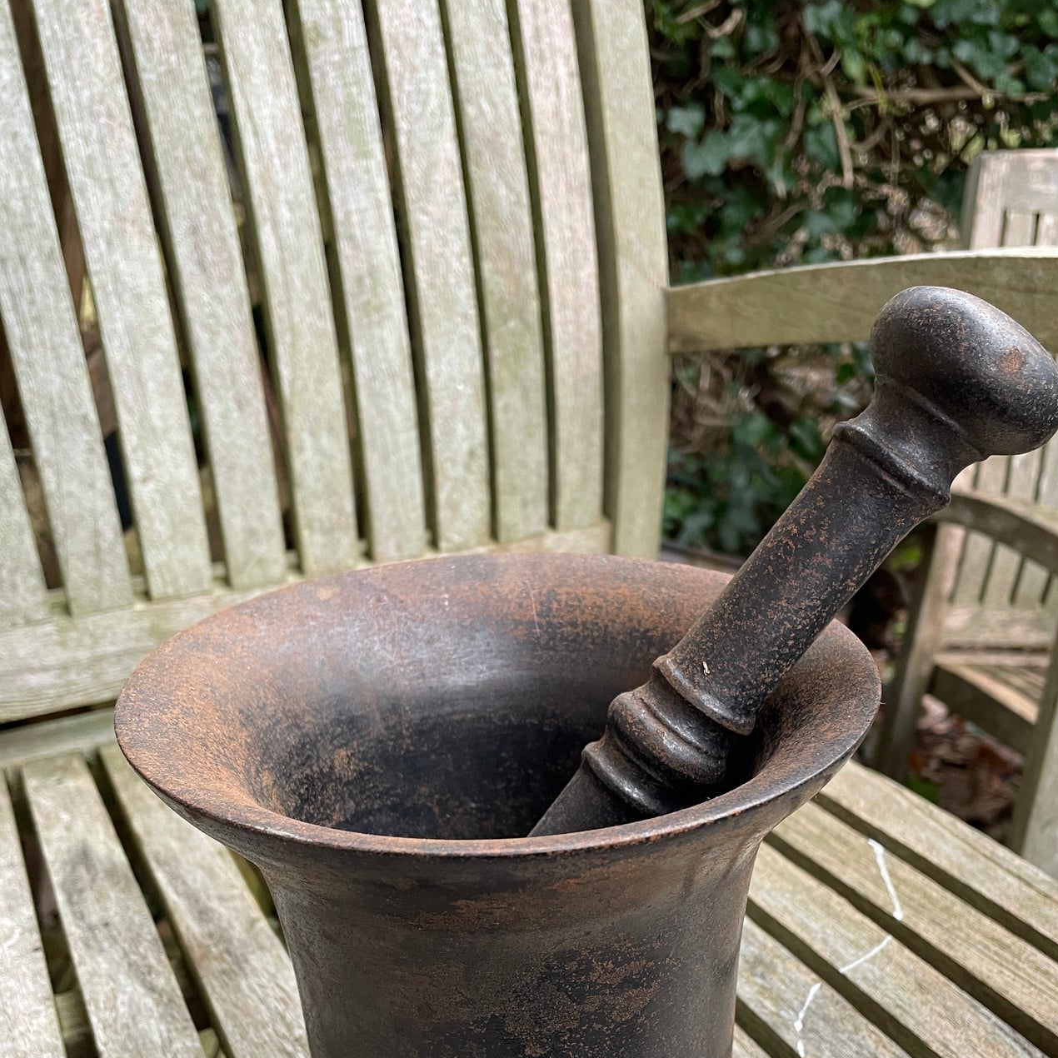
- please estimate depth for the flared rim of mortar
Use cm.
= 40.6
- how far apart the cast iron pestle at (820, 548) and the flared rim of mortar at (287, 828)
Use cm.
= 17.2
